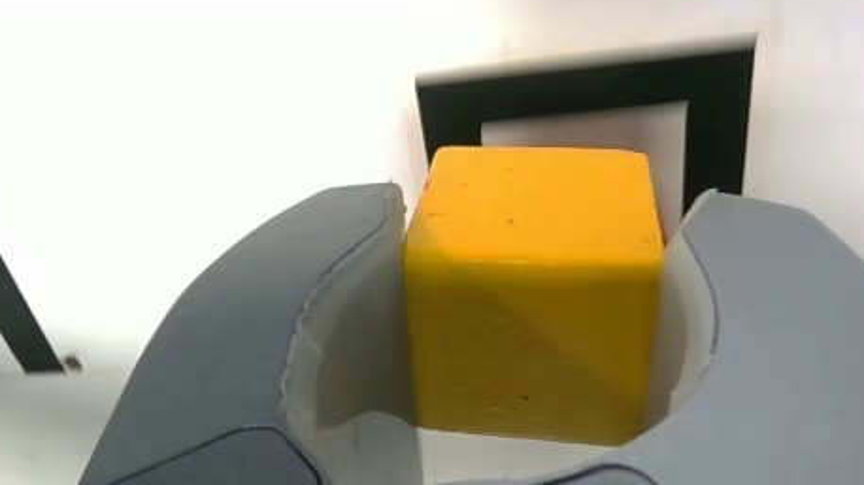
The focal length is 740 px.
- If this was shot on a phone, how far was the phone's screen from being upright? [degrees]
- 58°
